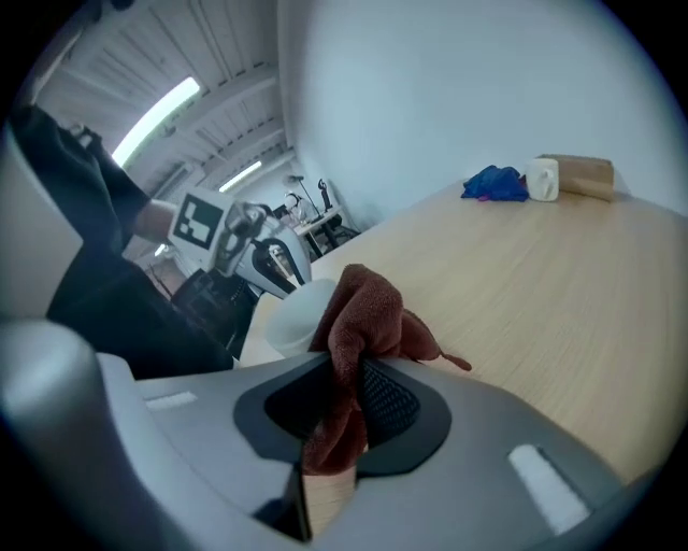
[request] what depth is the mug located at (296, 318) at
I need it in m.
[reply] Depth: 0.169 m.
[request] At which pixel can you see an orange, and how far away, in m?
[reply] No orange in view, so I can't say.
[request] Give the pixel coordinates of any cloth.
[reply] (360, 323)
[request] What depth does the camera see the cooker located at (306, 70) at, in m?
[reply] I'd need a view that shows the cooker, and this one doesn't.
